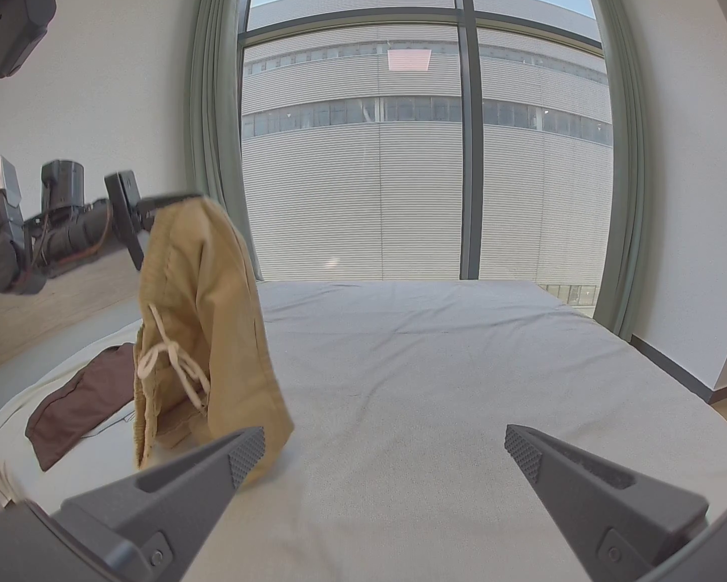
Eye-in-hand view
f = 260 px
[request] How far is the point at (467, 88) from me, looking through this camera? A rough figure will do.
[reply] approx. 117 cm
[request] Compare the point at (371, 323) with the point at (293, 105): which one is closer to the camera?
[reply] the point at (371, 323)
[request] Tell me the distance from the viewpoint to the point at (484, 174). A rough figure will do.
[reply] approx. 130 cm
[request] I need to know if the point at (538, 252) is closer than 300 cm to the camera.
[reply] yes
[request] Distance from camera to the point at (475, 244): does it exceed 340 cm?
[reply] no
